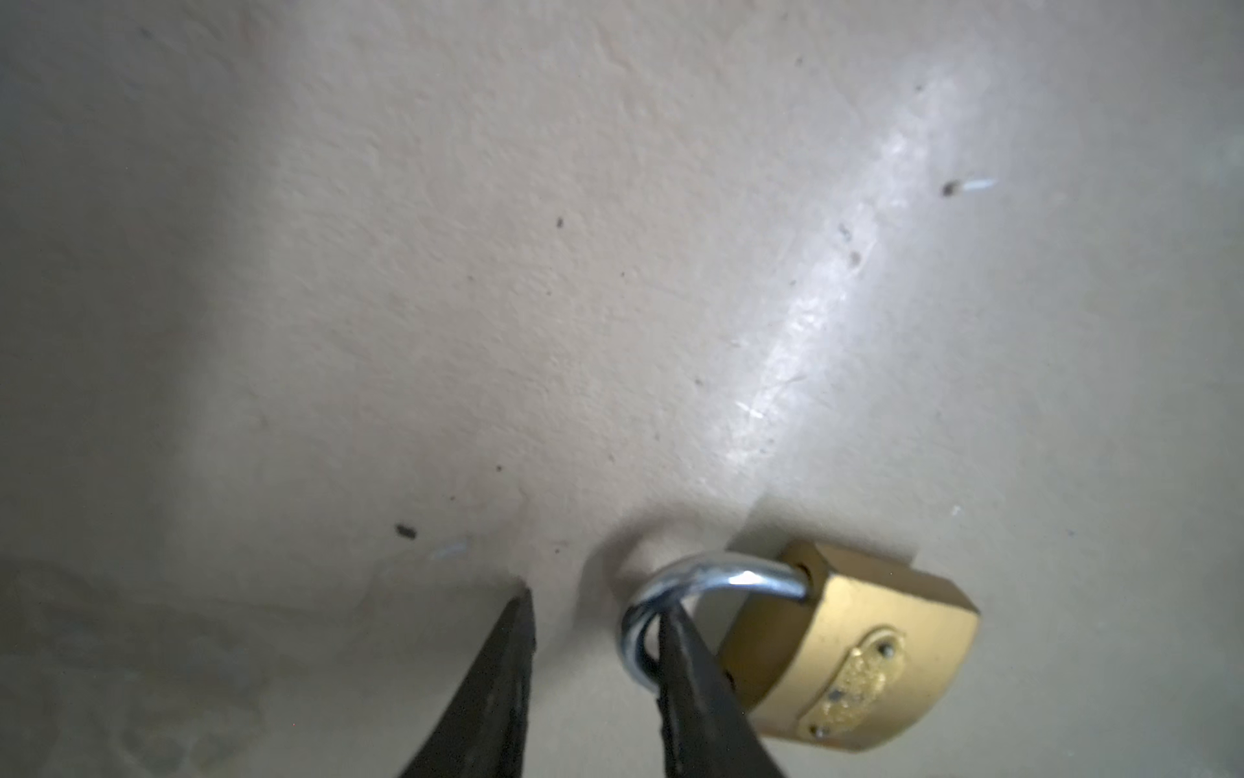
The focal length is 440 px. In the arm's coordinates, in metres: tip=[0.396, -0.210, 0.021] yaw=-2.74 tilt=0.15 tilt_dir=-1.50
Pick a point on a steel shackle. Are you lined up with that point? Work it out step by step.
Steel shackle: pixel (702, 574)
Spot straight below the gripper: (592, 605)
Error right in the image ≈ 0.020 m
Error up in the image ≈ 0.017 m
Image right, in the arm's axes = (cos(yaw), sin(yaw)) = (cos(-2.74), sin(-2.74)) = (-0.920, -0.391)
Image up, in the arm's axes = (-sin(yaw), cos(yaw)) = (0.391, -0.920)
Move = error right · image right + error up · image up = 0.020 · (-0.920, -0.391) + 0.017 · (0.391, -0.920) = (-0.012, -0.023) m
New position = tip + move = (0.396, -0.210) + (-0.012, -0.023) = (0.384, -0.233) m
Distance to move = √((-0.012)² + (-0.023)²) = 0.026 m
Lined up (within 0.02 m)? 0.026 ≥ 0.02, so no
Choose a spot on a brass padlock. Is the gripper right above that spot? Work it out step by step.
Brass padlock: pixel (840, 666)
Spot straight below the gripper: (592, 605)
Error right in the image ≈ 0.049 m
Error up in the image ≈ -0.001 m
Image right, in the arm's axes = (cos(yaw), sin(yaw)) = (cos(-2.74), sin(-2.74)) = (-0.920, -0.391)
Image up, in the arm's axes = (-sin(yaw), cos(yaw)) = (0.391, -0.920)
Move = error right · image right + error up · image up = 0.049 · (-0.920, -0.391) + (-0.001) · (0.391, -0.920) = (-0.045, -0.018) m
New position = tip + move = (0.396, -0.210) + (-0.045, -0.018) = (0.351, -0.228) m
Distance to move = √((-0.045)² + (-0.018)²) = 0.048 m
Lined up (within 0.02 m)? 0.048 ≥ 0.02, so no
